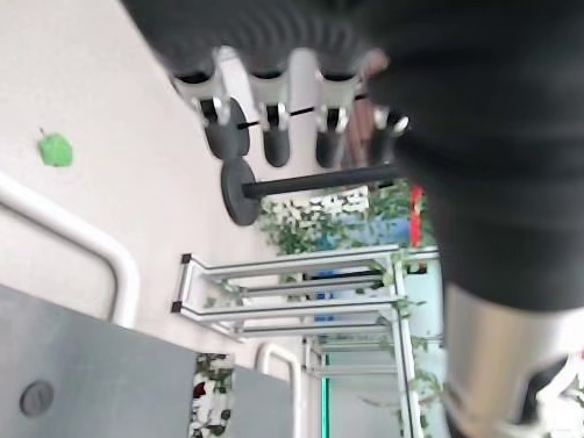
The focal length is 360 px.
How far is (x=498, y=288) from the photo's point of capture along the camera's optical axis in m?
0.072

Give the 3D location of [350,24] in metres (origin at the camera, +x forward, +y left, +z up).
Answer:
(0.076, -0.012, 0.037)

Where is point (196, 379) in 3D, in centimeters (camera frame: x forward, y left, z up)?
(38.9, 10.4, -17.5)

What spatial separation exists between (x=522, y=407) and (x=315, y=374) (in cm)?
177.5

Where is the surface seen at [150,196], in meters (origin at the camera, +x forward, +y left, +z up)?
(1.001, 0.364, 0.053)

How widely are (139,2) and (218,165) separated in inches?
50.90

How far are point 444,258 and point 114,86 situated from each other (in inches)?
41.88

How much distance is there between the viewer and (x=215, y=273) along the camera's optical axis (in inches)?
42.85

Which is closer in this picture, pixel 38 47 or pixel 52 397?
pixel 52 397

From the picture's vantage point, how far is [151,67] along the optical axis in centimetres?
113.7

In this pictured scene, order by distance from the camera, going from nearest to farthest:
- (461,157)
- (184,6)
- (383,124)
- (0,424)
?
(461,157) < (184,6) < (383,124) < (0,424)

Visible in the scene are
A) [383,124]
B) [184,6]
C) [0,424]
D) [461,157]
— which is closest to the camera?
[461,157]

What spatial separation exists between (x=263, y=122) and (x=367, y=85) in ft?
0.337

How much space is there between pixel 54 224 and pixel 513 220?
79.7 centimetres

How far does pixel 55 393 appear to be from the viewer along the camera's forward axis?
253mm

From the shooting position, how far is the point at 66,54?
0.878 metres

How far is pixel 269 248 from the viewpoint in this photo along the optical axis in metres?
1.602

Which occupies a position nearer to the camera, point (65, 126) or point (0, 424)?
point (0, 424)

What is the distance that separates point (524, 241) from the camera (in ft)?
0.212

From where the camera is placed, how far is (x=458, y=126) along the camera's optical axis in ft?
0.207

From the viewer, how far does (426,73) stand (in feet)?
0.209

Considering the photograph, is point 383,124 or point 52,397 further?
point 52,397
